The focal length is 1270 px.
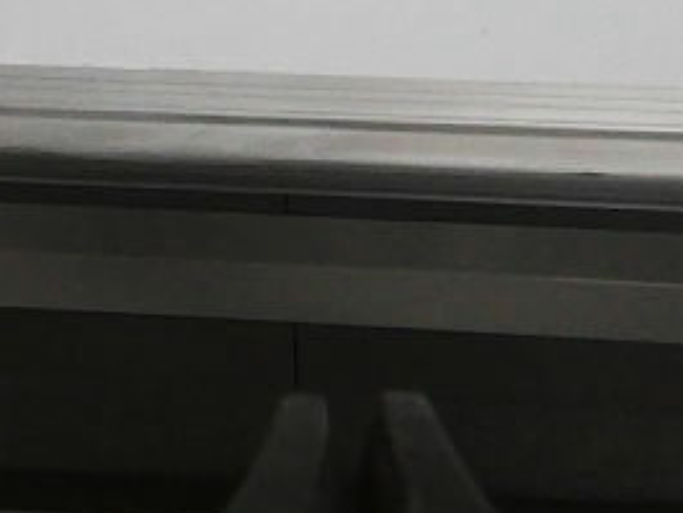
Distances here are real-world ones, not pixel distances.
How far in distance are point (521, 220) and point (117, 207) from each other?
78 mm

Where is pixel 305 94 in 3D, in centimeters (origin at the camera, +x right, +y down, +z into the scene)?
(-0.7, -3.2, 24.5)

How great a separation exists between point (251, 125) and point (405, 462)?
15.3 centimetres

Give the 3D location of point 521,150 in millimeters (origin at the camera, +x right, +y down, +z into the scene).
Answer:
(34, -20, 236)

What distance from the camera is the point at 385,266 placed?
0.25m

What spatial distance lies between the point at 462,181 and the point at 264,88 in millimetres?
44

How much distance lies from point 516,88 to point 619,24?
23mm

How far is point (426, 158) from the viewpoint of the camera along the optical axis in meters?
0.24

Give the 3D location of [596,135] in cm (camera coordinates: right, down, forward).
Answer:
(4.8, -2.3, 23.6)

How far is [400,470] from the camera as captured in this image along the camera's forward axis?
0.323ft

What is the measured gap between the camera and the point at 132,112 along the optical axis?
0.25 metres

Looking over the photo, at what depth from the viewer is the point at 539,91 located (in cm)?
23.9

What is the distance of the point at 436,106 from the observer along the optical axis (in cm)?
24.1

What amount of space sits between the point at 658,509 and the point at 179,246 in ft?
0.52

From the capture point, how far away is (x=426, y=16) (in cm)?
24.4

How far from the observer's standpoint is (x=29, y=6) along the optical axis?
0.838ft

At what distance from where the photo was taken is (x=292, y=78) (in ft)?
0.81

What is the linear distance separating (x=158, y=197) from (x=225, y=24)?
3.7cm
